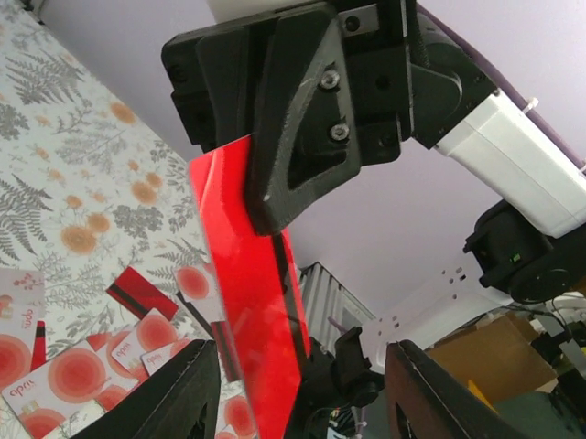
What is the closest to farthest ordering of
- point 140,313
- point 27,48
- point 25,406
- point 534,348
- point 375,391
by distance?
point 25,406 → point 140,313 → point 375,391 → point 27,48 → point 534,348

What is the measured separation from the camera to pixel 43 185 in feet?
1.593

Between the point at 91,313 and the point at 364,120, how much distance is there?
398 millimetres

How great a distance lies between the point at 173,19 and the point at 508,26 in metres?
0.543

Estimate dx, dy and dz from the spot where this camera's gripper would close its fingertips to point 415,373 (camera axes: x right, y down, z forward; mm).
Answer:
(20, -6, -23)

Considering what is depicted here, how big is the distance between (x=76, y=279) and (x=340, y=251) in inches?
20.88

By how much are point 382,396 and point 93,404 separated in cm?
51.4

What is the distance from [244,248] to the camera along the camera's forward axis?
0.330 ft

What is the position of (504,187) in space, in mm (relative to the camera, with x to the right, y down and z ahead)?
(166, -25, 308)

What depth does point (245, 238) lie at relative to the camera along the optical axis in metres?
0.102

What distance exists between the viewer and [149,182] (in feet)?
2.069

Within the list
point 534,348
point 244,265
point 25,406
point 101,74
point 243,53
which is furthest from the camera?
point 534,348

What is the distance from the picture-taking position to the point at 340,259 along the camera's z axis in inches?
33.89

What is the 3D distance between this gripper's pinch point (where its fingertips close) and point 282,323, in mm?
27

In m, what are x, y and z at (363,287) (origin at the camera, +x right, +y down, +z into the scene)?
(0.157, 0.152, 0.886)

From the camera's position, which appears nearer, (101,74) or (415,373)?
(415,373)

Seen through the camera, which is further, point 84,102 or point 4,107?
point 84,102

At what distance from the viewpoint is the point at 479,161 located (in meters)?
0.286

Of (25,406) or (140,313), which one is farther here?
(140,313)

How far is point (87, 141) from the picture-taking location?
22.97 inches

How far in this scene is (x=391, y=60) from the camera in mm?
154

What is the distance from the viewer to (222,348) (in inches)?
21.35

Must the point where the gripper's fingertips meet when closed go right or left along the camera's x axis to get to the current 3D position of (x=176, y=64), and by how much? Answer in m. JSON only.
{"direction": "left", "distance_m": 0.049}

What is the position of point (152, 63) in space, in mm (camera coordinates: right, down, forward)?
(-258, -286, 725)

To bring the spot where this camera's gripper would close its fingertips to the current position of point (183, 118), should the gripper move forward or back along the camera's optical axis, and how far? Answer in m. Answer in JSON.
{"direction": "forward", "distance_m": 0.081}

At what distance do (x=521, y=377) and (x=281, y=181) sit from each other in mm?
998

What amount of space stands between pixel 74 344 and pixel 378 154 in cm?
38.7
